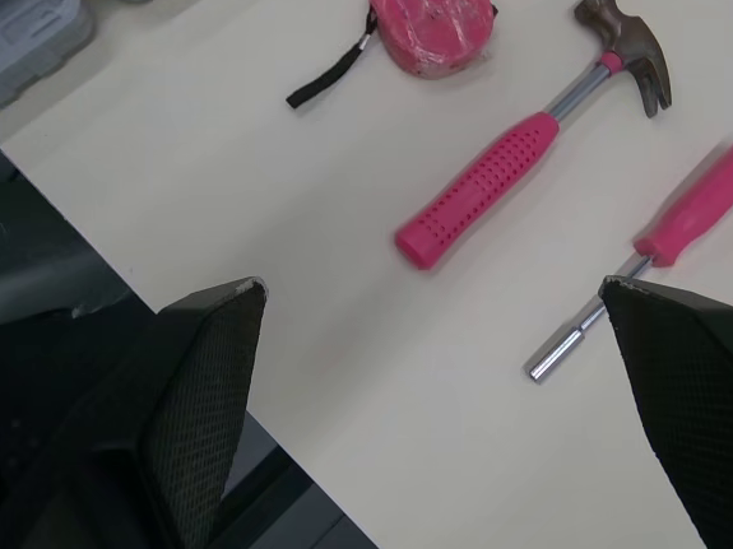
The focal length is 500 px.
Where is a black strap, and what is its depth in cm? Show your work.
Pixel: (334, 74)
Opposite edges: (295, 108), (377, 20)
Apparent size = √((377 − 295)² + (108 − 20)²) = 120 px
True size ≈ 6.3 cm
Depth = focal length × true size ÷ apparent size = 500 × 6.3 ÷ 120 = 26.2 cm
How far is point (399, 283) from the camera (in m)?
0.24
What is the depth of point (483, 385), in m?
0.24
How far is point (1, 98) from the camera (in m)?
0.22
